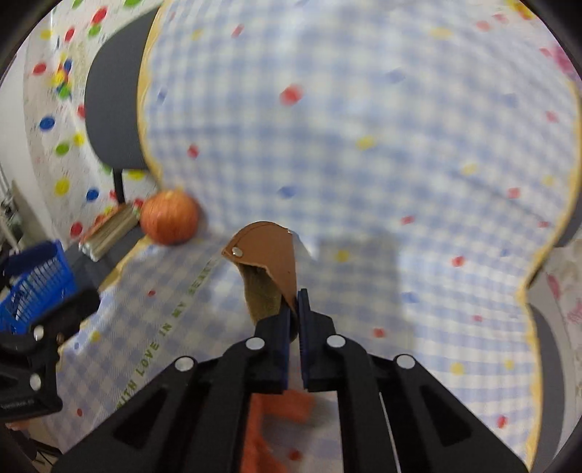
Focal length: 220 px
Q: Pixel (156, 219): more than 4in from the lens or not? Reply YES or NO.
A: YES.
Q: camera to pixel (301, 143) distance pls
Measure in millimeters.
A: About 192mm.
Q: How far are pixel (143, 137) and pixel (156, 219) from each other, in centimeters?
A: About 12.3cm.
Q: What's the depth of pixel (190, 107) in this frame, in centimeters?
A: About 19.4cm.
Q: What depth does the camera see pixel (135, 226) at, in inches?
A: About 11.4in.
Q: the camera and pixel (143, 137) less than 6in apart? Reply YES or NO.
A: NO.
